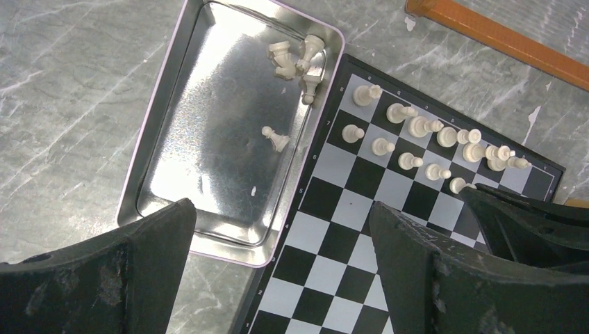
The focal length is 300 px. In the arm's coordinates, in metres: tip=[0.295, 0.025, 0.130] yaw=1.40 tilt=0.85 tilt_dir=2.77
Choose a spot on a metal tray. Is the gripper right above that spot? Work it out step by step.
Metal tray: at (205, 156)
Going straight down, the gripper lands at: (257, 180)
Gap right in the picture ≈ -0.045 m
Gap up in the picture ≈ 0.020 m
Picture right, in the arm's axes = (cos(yaw), sin(yaw)) = (cos(1.40), sin(1.40)) = (0.170, 0.985)
Picture up, in the arm's axes = (-sin(yaw), cos(yaw)) = (-0.985, 0.170)
Move = gap right × picture right + gap up × picture up = -0.045 × (0.170, 0.985) + 0.020 × (-0.985, 0.170) = (-0.027, -0.041) m
New position = tip + move = (0.295, 0.025) + (-0.027, -0.041) = (0.268, -0.016) m
Length of the move = √((-0.027)² + (-0.041)²) = 0.049 m
Lined up (within 0.02 m)? 0.049 ≥ 0.02, so no
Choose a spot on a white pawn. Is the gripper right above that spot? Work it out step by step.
White pawn: at (399, 111)
Going straight down, the gripper lands at: (257, 180)
Gap right in the picture ≈ 0.118 m
Gap up in the picture ≈ 0.060 m
Picture right, in the arm's axes = (cos(yaw), sin(yaw)) = (cos(1.40), sin(1.40)) = (0.170, 0.985)
Picture up, in the arm's axes = (-sin(yaw), cos(yaw)) = (-0.985, 0.170)
Move = gap right × picture right + gap up × picture up = 0.118 × (0.170, 0.985) + 0.060 × (-0.985, 0.170) = (-0.039, 0.126) m
New position = tip + move = (0.295, 0.025) + (-0.039, 0.126) = (0.256, 0.151) m
Length of the move = √((-0.039)² + 0.126²) = 0.132 m
Lined up (within 0.02 m)? 0.132 ≥ 0.02, so no
